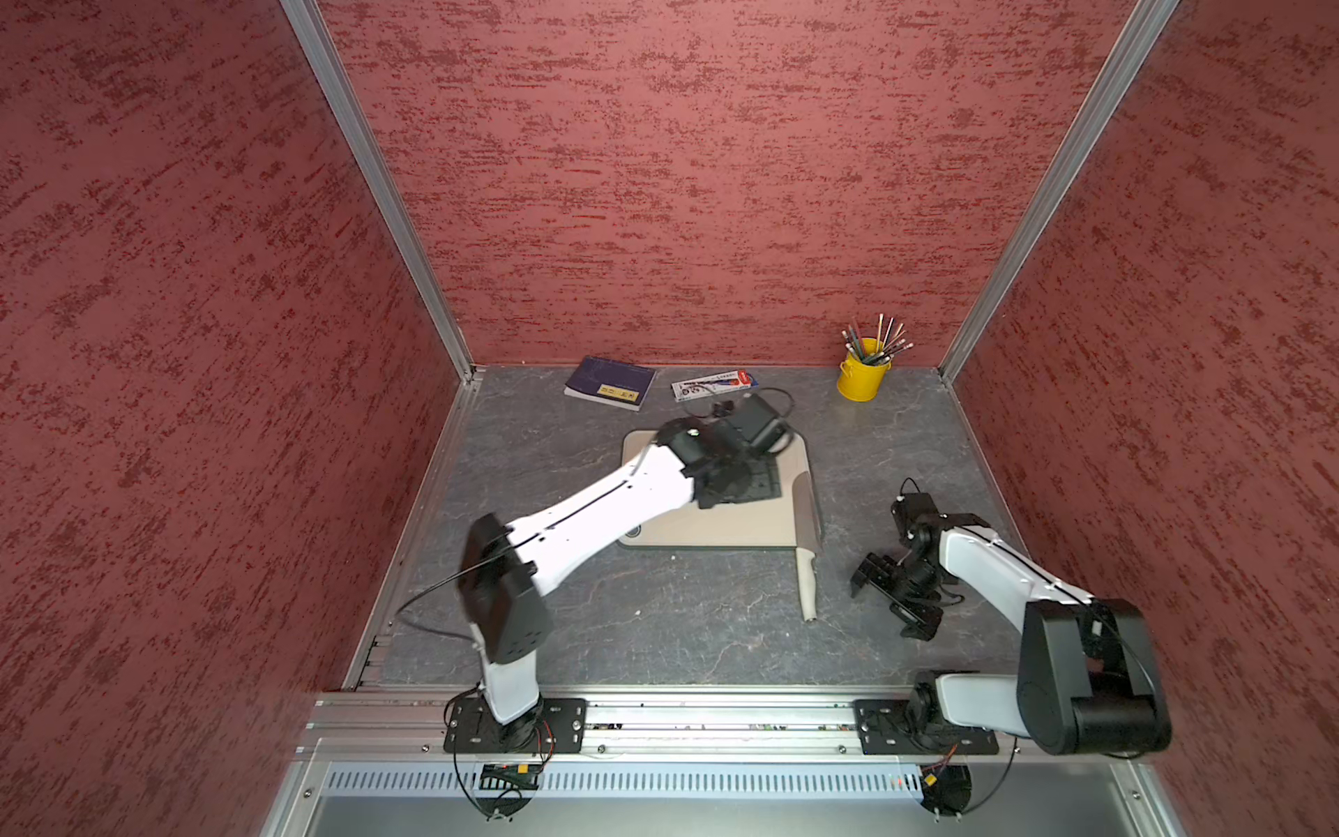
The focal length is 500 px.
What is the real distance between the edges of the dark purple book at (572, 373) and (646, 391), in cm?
18.8
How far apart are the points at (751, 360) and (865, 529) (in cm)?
49.3
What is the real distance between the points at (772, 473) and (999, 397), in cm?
67.5
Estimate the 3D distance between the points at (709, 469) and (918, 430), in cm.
76.9
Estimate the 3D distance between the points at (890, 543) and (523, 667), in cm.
68.4
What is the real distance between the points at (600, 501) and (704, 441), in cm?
12.9
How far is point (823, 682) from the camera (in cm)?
79.8
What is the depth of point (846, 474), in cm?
104.9
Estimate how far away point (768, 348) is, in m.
1.234
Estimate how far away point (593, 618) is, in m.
0.862
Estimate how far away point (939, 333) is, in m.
1.199
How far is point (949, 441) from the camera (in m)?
1.100
